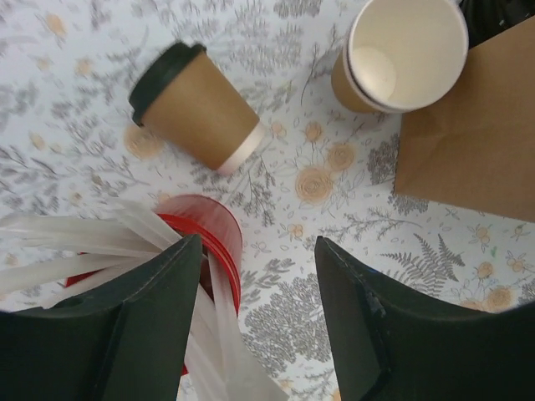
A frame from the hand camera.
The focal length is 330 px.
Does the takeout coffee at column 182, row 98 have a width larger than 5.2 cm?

Yep

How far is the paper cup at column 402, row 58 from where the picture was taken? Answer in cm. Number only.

29.0

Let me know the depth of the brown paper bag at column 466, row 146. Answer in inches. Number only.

9.5

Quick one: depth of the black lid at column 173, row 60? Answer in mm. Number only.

251

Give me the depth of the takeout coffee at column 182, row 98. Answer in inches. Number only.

10.0

